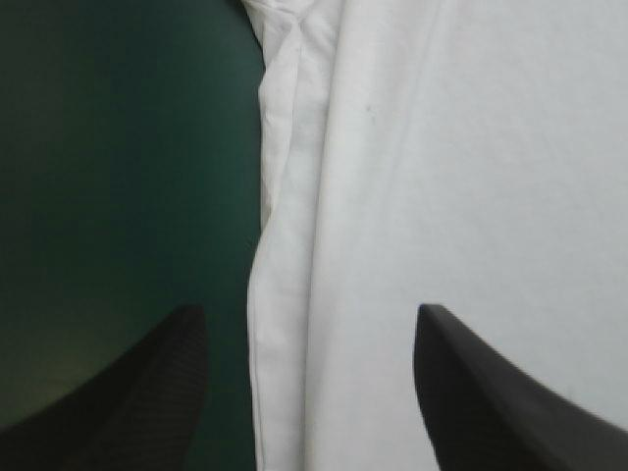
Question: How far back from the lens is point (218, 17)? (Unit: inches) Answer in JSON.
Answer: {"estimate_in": 11.5}

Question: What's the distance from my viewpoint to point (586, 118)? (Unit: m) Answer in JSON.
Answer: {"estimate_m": 0.293}

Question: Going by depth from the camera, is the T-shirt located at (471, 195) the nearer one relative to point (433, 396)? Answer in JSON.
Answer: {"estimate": false}

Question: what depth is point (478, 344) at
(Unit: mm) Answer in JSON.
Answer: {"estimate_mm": 96}

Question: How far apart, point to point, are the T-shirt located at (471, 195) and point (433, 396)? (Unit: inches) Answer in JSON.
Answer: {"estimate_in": 7.5}

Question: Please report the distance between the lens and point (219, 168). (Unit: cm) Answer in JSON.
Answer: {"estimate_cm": 27.4}

